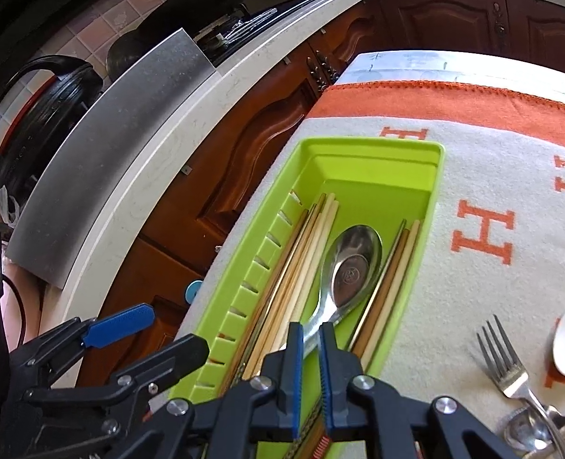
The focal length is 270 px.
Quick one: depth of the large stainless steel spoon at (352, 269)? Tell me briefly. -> From the lens, the large stainless steel spoon at (352, 269) is about 179 millimetres away.
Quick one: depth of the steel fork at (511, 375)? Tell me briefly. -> From the lens, the steel fork at (511, 375) is about 95 millimetres away.
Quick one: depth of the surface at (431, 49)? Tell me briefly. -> From the lens, the surface at (431, 49) is about 563 millimetres away.
